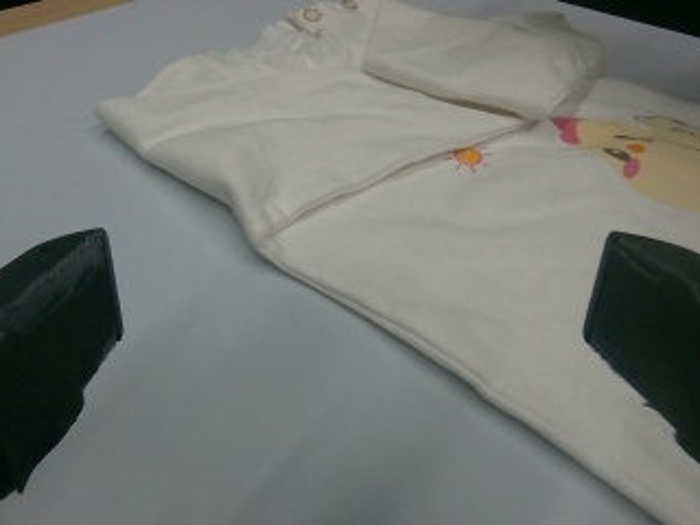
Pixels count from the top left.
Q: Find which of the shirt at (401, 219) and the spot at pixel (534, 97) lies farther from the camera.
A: spot at pixel (534, 97)
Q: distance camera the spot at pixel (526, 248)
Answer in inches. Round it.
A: 8
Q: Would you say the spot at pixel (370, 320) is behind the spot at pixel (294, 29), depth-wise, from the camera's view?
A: No
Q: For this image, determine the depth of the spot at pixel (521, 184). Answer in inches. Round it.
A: 9
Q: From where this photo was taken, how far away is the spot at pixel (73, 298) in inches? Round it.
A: 3
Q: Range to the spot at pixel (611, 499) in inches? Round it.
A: 6
